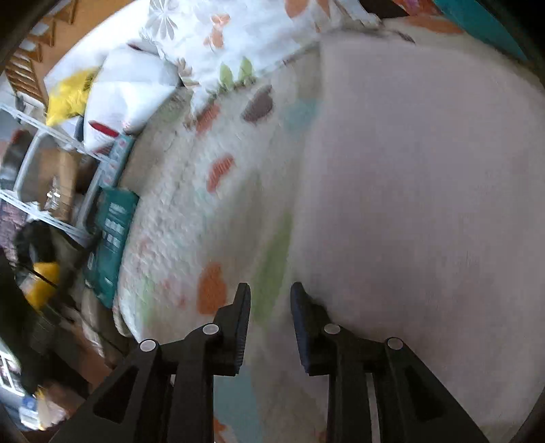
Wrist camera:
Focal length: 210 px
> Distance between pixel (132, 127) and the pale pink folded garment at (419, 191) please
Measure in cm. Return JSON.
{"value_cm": 82.7}
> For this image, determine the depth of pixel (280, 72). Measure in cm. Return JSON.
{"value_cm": 24.7}
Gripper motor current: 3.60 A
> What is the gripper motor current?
3.60 A
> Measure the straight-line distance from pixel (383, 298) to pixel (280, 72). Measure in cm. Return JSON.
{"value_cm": 32.1}
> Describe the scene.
A bed with patterned bedding fills most of the view, with a large plain piece of cloth lying on it at the right. Two black gripper fingers reach in from the bottom edge. On the left, beside the bed, is a cluttered area with a metal rack and various items.
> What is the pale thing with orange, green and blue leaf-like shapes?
It is a patterned sheet or cover spread over the bed.
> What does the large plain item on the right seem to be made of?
Soft fabric
